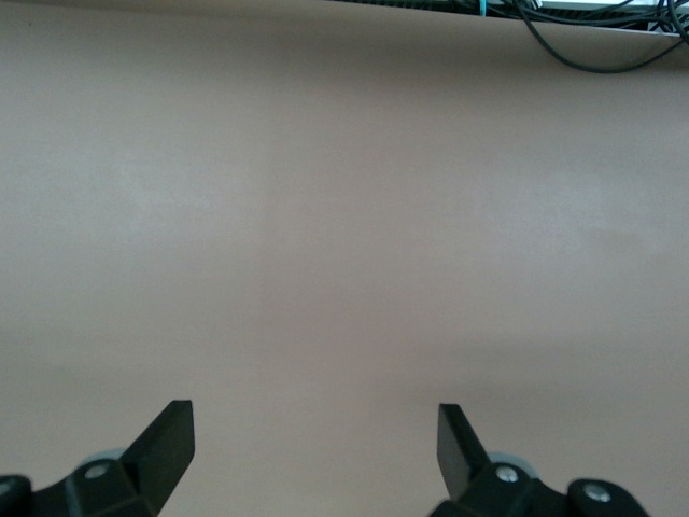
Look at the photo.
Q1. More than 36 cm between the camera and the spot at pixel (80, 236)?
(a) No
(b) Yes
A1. (b) Yes

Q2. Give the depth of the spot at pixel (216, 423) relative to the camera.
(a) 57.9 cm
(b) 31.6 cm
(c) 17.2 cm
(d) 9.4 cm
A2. (a) 57.9 cm

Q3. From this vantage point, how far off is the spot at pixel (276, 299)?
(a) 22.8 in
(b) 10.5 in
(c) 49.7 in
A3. (a) 22.8 in

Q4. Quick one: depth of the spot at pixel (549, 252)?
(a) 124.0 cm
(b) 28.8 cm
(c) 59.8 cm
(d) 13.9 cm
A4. (c) 59.8 cm

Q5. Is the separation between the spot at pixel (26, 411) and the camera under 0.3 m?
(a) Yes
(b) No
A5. (b) No

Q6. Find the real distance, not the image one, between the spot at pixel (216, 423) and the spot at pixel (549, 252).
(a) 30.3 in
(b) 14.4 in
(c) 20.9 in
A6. (c) 20.9 in

